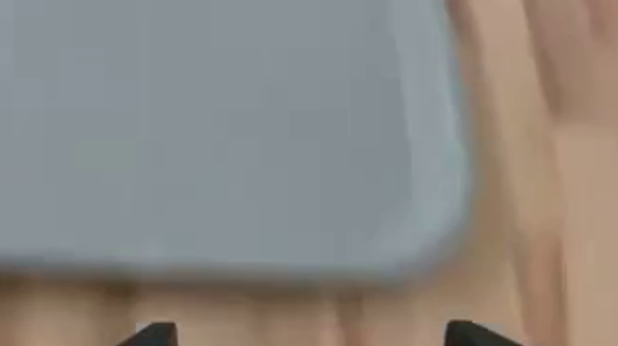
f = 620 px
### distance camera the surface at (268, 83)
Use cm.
30.6 cm

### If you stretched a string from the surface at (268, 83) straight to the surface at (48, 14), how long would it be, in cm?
10.6 cm

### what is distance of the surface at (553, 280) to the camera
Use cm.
31.0 cm

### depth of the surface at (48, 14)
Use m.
0.285 m

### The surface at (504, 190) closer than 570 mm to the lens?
Yes

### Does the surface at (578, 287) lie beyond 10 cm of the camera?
Yes

